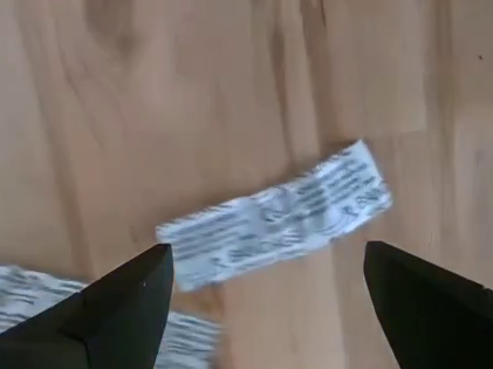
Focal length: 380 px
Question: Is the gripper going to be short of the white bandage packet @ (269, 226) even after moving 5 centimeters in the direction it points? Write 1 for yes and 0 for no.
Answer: 0

